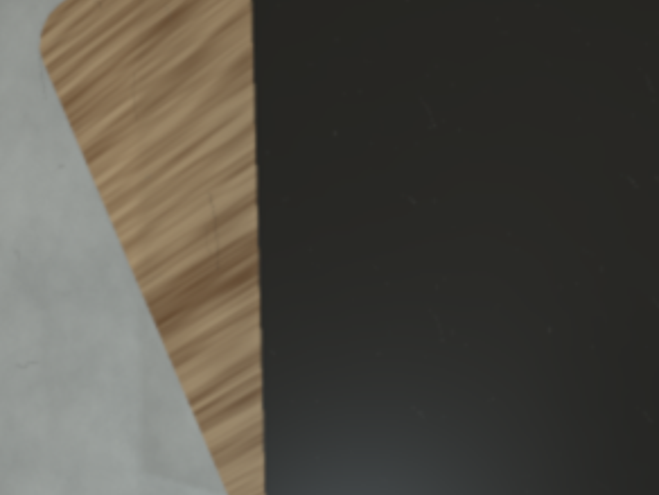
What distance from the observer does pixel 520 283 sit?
219 millimetres

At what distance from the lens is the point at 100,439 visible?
0.324 metres

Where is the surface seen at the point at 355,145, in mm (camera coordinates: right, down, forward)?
(8, -32, 245)

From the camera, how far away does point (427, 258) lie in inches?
9.14

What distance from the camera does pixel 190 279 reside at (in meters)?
0.310

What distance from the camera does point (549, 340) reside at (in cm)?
21.4

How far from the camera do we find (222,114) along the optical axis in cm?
31.0

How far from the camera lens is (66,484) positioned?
0.329 metres

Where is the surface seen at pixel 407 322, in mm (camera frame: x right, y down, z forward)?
(24, 23, 233)

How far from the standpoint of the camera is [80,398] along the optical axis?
1.081ft
